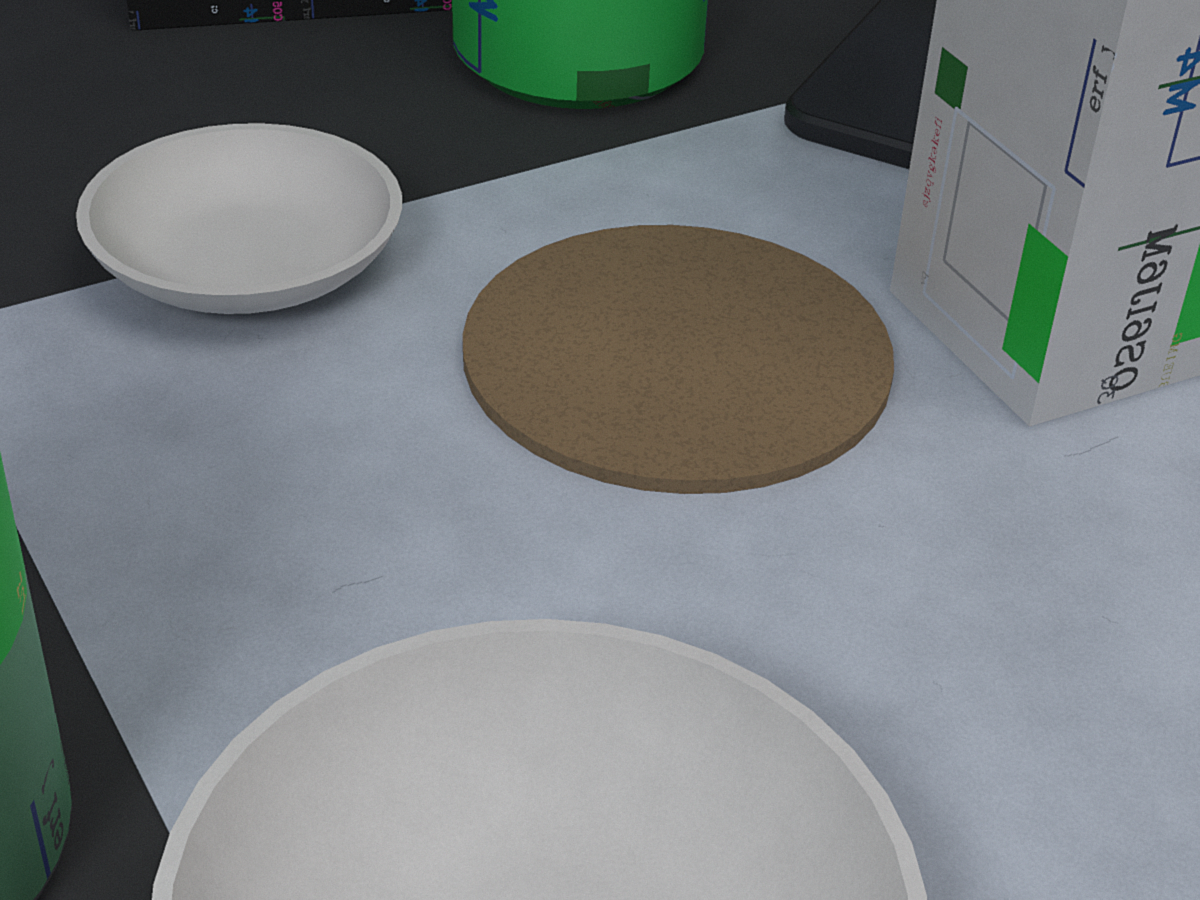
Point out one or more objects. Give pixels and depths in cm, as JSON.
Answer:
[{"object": "bowl", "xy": [240, 216], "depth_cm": 49.3}]

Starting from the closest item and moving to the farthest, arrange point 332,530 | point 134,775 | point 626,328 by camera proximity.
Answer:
point 134,775 < point 332,530 < point 626,328

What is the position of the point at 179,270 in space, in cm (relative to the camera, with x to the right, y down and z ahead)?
(-10.5, -4.5, 47.2)

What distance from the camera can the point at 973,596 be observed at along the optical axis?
0.397 metres

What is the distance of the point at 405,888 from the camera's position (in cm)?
32.9

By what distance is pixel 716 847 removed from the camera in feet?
1.089

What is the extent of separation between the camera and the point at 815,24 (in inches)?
23.63

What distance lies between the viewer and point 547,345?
1.489ft

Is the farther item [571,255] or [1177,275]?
[571,255]

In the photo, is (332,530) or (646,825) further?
(332,530)

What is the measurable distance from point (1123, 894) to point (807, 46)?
0.324 m

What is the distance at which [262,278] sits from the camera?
0.471 m

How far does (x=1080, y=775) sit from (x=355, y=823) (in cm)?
13.7

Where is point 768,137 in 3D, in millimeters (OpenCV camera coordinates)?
(48, -89, 543)

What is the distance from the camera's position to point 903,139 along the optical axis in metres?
0.528

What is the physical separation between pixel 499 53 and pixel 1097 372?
20.1 cm

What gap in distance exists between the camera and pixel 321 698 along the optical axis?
0.328 metres

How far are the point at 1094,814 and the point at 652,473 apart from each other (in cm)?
12.1
